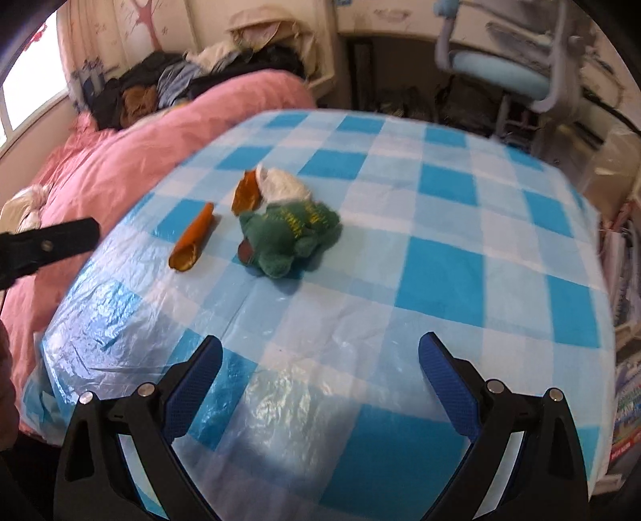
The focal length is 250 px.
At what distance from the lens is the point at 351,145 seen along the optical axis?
0.814 ft

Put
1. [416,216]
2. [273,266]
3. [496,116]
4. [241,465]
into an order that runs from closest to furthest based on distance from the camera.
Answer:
[241,465]
[273,266]
[416,216]
[496,116]

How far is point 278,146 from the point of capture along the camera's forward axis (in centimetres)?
26.5

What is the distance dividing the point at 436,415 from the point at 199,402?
10.5cm

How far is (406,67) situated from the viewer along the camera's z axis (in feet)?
3.104

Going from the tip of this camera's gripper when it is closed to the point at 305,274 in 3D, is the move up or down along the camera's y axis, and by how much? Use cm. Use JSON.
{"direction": "up", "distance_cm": 3.4}

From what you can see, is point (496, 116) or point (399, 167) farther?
point (496, 116)

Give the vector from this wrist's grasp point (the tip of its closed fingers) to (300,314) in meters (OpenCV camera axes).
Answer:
(-0.012, -0.012, 0.005)

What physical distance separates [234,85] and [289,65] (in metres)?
0.269

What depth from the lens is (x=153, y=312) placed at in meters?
0.143

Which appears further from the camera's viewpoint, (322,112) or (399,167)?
(322,112)

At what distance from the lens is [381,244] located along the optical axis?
158 mm

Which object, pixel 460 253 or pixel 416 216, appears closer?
pixel 460 253

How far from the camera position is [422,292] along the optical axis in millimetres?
133

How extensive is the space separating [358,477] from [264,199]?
0.204m

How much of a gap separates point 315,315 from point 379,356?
41 mm

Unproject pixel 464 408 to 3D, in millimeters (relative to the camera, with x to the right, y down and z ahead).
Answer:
(49, 47, 63)

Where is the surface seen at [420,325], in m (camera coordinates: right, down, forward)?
(0.053, 0.029, 0.121)

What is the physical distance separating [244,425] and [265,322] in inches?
2.30

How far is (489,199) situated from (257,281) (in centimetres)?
20.3

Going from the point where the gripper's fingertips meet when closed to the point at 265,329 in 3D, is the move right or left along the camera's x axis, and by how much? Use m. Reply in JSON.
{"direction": "left", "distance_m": 0.031}

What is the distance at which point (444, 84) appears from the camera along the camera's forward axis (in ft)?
2.961

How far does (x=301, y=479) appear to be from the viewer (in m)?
0.081

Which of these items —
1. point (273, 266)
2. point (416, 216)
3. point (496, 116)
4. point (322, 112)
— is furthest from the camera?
point (496, 116)

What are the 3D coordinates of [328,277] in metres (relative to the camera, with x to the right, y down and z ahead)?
(0.005, 0.005, 0.147)

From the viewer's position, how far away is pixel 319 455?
0.288 ft

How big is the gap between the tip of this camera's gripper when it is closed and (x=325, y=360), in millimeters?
15
